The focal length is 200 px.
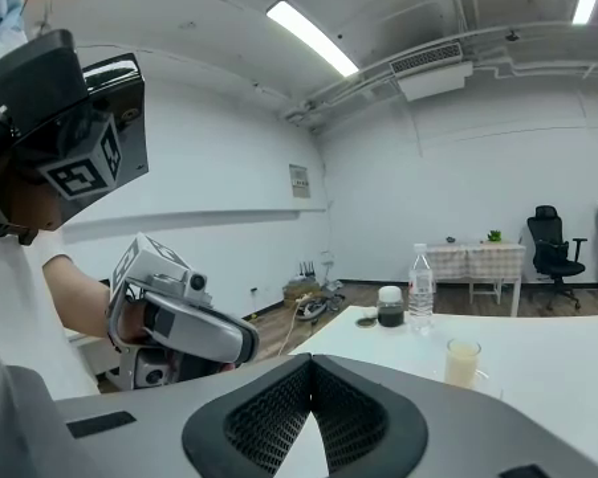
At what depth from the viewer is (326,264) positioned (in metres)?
3.680

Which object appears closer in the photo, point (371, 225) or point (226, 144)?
point (226, 144)

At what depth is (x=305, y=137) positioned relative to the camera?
3411mm

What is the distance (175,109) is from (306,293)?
2936 mm

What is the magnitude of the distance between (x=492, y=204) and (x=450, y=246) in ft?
4.037

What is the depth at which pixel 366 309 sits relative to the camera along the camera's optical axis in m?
0.643

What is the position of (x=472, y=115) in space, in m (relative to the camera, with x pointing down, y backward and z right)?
(-1.759, -1.985, 2.338)

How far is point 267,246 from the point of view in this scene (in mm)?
2799

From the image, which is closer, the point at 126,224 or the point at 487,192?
the point at 126,224

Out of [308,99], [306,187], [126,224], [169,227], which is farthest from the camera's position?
[306,187]

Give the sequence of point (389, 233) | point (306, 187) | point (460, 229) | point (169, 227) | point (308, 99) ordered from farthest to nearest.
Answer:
point (306, 187), point (389, 233), point (308, 99), point (460, 229), point (169, 227)

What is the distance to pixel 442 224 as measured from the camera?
2.458 m

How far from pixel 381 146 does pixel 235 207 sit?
7.961ft

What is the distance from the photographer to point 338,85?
2.488 metres

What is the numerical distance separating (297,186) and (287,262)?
1.246 m

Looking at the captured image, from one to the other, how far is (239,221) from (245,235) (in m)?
0.191

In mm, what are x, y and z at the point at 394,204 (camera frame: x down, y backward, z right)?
(-553, -2906, 1471)

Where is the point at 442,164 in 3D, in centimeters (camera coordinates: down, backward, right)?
(-108.8, -238.4, 199.8)

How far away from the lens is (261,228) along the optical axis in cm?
274.9

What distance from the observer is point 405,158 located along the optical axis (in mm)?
2725

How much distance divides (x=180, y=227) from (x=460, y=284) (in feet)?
12.316

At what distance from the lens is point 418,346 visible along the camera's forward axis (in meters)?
0.381
